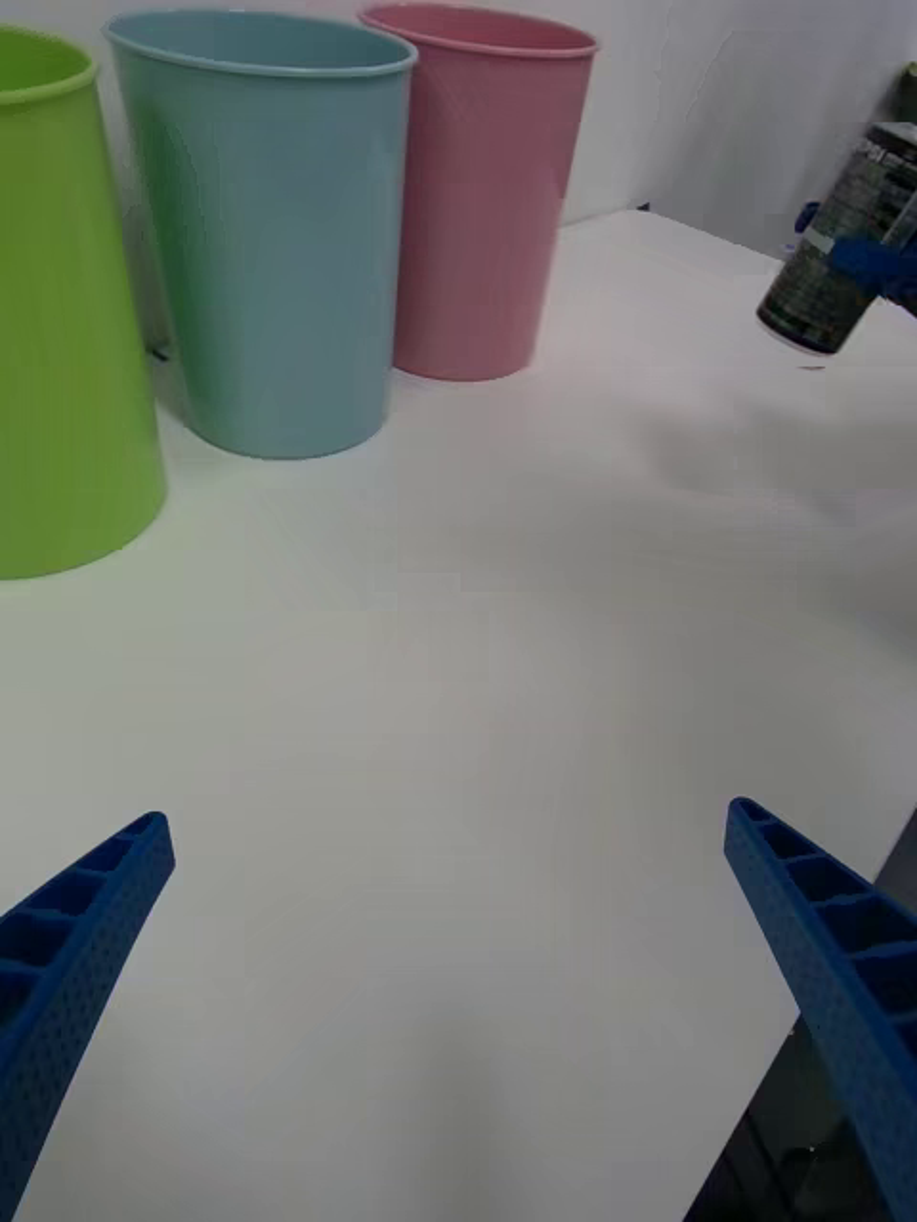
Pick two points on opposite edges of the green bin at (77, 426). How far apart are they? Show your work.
True span: about 23.0 cm
Edge pixels: (82, 52), (82, 564)
Span in pixels = 564 - 52 = 512 px
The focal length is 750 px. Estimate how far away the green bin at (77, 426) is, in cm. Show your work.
Distance = focal length * true span / span in pixels = 750 * 23.0 / 512 = 33.7 cm
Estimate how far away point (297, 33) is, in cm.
43.3
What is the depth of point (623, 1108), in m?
0.269
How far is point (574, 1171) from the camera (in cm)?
25.4
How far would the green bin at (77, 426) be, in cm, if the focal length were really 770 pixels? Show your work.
Distance = focal length * true span / span in pixels = 770 * 23.0 / 512 = 34.6 cm
